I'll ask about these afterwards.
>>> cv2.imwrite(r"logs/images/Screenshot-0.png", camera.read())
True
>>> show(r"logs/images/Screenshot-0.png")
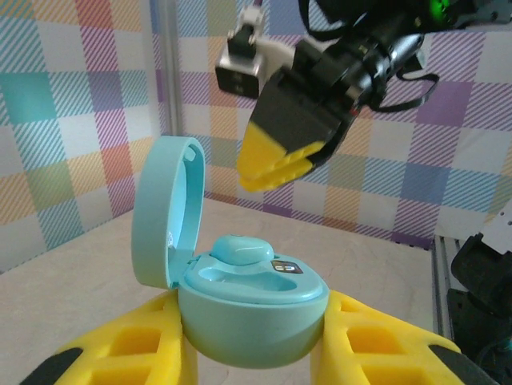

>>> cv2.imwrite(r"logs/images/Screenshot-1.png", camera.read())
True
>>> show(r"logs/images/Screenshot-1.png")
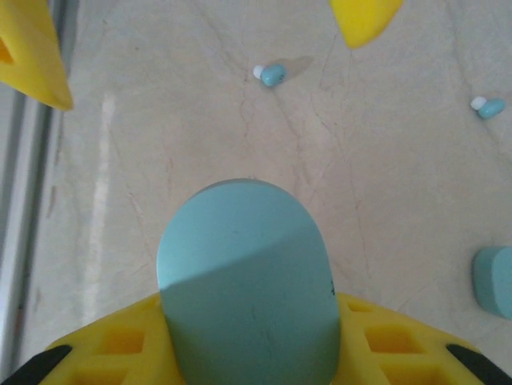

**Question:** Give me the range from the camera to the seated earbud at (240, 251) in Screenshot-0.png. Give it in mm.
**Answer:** 93 millimeters

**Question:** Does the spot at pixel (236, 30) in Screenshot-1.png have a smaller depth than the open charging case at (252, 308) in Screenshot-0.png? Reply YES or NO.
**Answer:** NO

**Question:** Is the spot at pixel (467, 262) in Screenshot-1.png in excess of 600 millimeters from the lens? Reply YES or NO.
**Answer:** NO

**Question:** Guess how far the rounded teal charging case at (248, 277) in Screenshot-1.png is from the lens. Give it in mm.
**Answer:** 70 millimeters

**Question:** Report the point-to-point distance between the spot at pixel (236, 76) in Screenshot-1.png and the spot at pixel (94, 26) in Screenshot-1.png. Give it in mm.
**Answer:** 131 millimeters

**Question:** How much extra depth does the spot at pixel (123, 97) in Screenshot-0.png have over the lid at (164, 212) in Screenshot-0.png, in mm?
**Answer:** 713 millimeters

